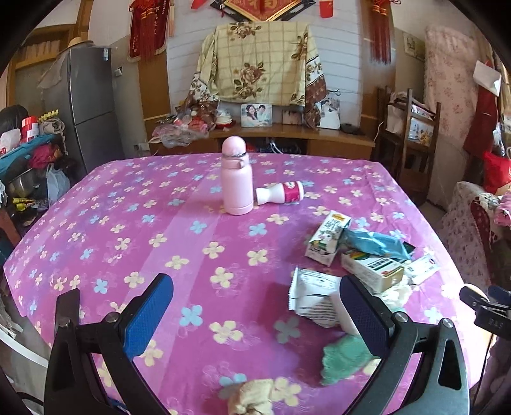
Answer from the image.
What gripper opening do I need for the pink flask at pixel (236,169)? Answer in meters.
It's about 0.065 m across.

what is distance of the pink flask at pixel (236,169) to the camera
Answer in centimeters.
Looks like 37.5 cm.

